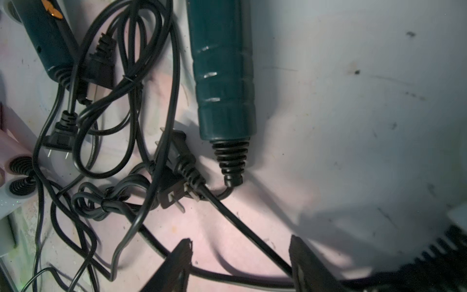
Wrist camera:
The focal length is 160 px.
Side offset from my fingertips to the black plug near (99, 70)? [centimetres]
12.0 cm left, approximately.

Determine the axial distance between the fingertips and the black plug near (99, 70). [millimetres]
Roughly 94 mm ahead of the tips.

